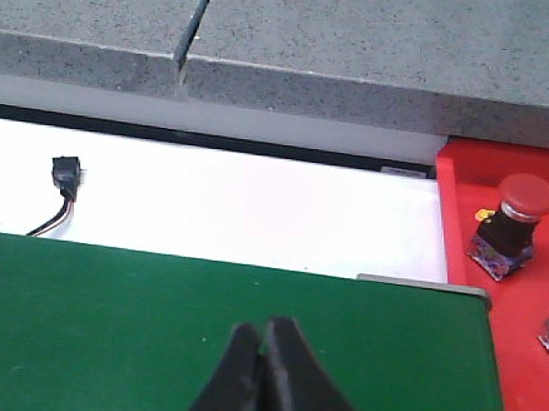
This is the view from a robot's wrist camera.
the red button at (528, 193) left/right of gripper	right
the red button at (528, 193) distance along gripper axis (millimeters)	290
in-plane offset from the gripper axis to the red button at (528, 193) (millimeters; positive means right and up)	(172, -68)
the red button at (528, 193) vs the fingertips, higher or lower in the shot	higher
